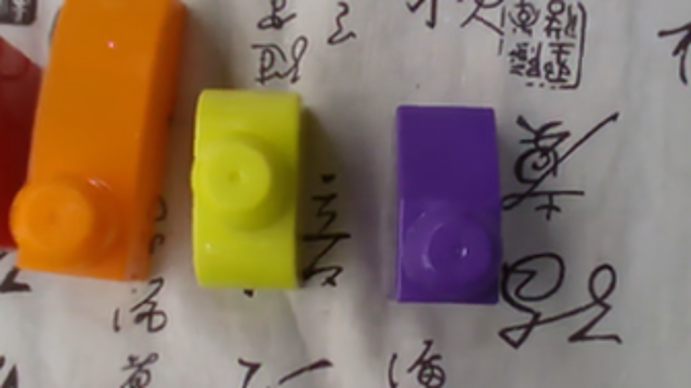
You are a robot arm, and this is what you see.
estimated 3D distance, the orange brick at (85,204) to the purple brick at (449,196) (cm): 10.3
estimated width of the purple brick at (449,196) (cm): 3.0
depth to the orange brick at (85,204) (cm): 25.0
